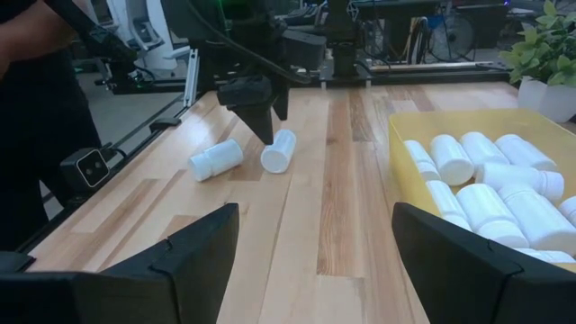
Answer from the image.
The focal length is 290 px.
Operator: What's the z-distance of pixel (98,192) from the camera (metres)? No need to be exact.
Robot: I'd say 0.41 m.
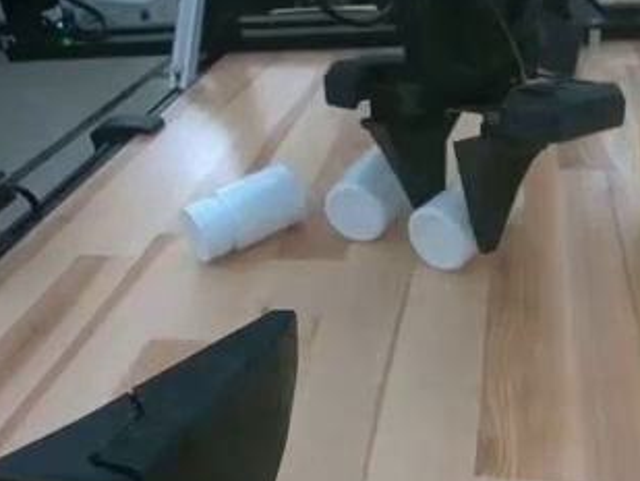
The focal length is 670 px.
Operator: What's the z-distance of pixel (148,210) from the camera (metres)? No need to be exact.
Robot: I'd say 0.49 m.
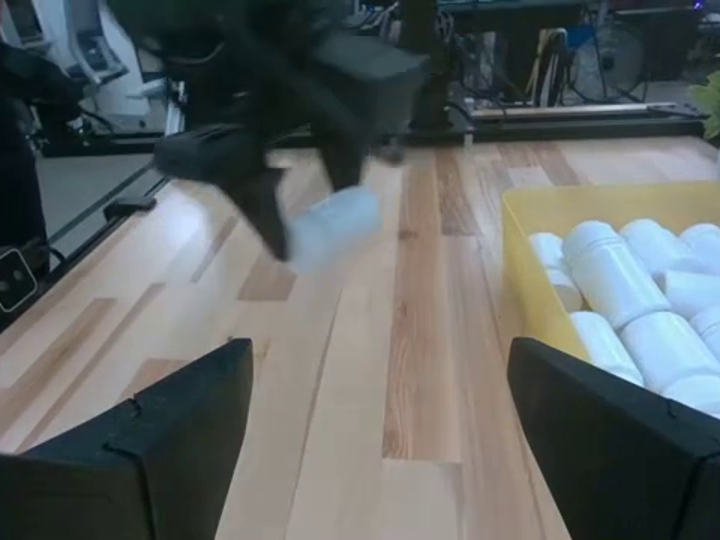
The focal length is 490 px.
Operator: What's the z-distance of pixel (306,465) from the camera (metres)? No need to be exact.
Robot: I'd say 0.27 m.
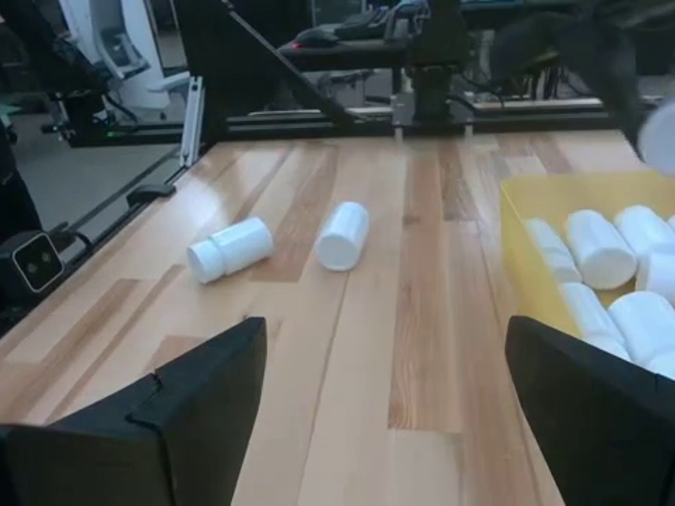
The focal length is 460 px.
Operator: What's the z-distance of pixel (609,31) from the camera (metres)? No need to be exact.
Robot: I'd say 0.25 m.
